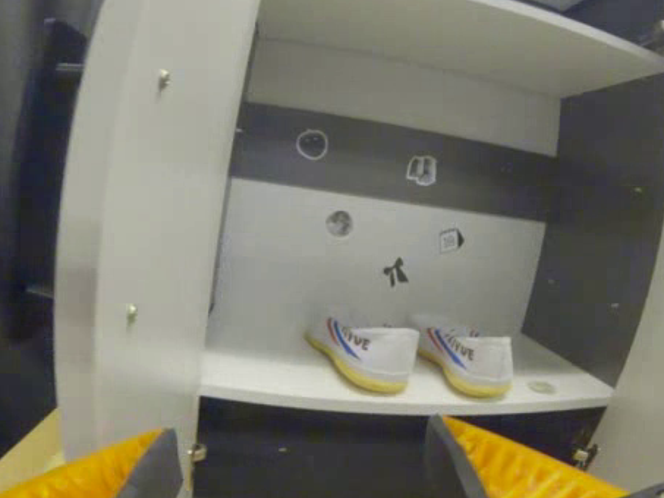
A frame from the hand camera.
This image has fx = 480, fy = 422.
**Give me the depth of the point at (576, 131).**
approx. 0.663 m

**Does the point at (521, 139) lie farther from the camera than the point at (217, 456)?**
yep

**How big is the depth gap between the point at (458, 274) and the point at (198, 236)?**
approx. 0.445 m

